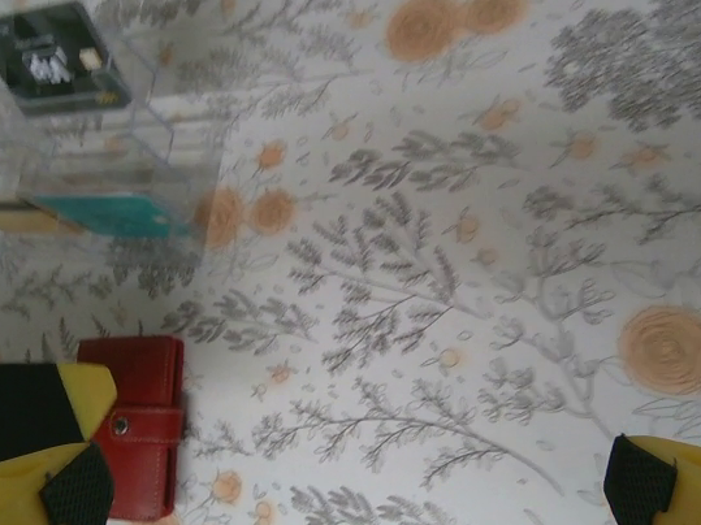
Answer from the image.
distance camera the whole tray at x=181, y=153
Measure in cm. -> 35.1 cm.
How far does the camera sit from the black card at x=48, y=60 (cm)? -> 27.8 cm.
closest to cam between the green card at x=109, y=212 and the spot at x=624, y=320? -> The spot at x=624, y=320.
Depth reading at the shut wallet at x=135, y=426 (cm)? -> 28.7 cm.
